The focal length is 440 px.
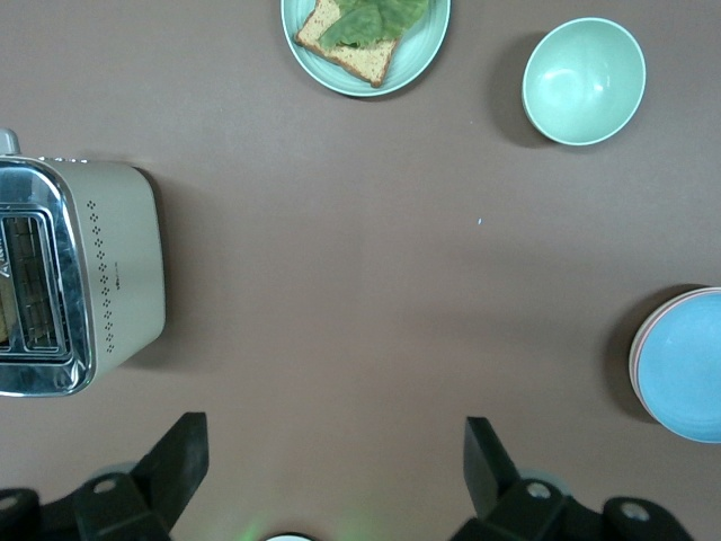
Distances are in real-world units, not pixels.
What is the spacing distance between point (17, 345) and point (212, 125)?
333 mm

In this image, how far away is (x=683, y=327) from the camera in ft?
1.848

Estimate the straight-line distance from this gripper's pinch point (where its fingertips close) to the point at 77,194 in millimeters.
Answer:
410

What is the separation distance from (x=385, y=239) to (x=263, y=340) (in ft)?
0.745

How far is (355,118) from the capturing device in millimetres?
553

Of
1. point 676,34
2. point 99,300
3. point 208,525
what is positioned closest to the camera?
point 99,300

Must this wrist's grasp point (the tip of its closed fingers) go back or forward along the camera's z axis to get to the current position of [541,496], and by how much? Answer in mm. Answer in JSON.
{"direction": "back", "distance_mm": 63}

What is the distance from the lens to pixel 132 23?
1.773ft

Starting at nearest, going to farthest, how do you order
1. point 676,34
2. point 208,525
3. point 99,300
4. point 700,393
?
point 99,300 → point 676,34 → point 700,393 → point 208,525

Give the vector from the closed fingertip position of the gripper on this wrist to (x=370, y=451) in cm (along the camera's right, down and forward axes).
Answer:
(1.9, 20.1, 48.7)

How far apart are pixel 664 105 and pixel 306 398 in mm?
606

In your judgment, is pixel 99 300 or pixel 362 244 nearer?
pixel 99 300

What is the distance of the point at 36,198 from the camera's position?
0.417 metres

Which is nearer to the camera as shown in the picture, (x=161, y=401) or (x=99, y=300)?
(x=99, y=300)

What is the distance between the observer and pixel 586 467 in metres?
0.637

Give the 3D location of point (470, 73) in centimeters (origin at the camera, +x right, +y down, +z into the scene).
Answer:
(13.1, -24.8, 53.5)

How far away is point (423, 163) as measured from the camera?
1.841 ft

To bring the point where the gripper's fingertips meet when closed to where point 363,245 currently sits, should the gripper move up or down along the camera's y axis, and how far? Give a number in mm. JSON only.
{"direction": "up", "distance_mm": 103}

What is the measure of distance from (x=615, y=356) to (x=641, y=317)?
64 millimetres

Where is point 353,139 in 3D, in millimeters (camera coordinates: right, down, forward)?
(-14, -174, 559)

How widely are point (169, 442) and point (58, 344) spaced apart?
1.375 feet

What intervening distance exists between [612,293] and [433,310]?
0.241 m

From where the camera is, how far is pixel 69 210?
421mm

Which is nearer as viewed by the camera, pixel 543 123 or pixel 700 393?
pixel 543 123

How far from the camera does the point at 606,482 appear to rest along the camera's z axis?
64.0 cm

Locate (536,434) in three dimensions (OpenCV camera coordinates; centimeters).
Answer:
(25.1, 23.1, 63.1)

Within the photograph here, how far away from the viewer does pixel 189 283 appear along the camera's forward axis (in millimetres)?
611
